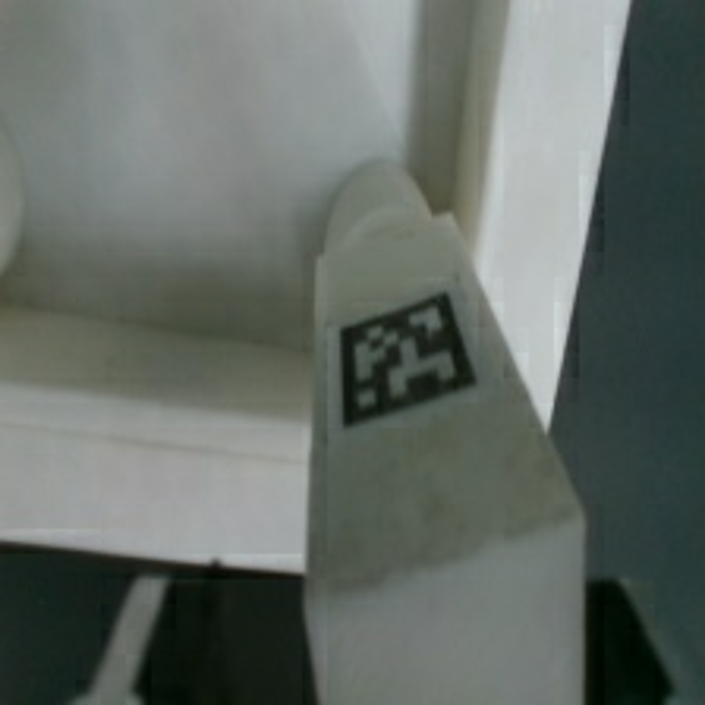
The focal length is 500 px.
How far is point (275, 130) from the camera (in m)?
0.137
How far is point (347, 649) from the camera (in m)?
0.061
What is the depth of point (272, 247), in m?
0.144
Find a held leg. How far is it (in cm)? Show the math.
Location: (420, 394)
Edges: (316, 435), (542, 435)
Span in pixels = 542 - 316 = 226 px
Real span ~ 3.3 cm
Distance = focal length * real span / span in pixels = 500 * 3.3 / 226 = 7.3 cm
